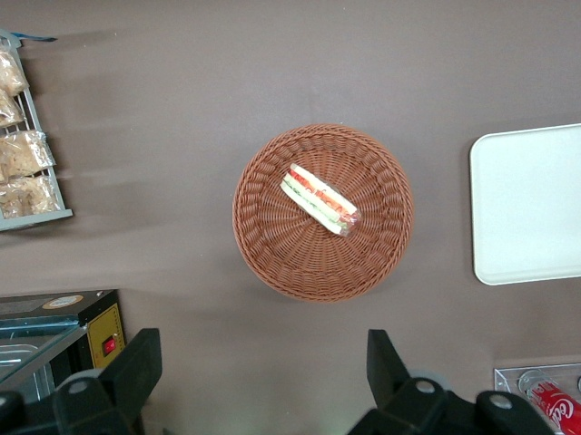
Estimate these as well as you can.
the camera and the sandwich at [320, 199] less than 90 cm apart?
Yes.
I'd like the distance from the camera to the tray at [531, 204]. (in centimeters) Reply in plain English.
60.6 cm.
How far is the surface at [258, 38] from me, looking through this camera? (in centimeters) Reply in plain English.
58.5 cm from the camera.
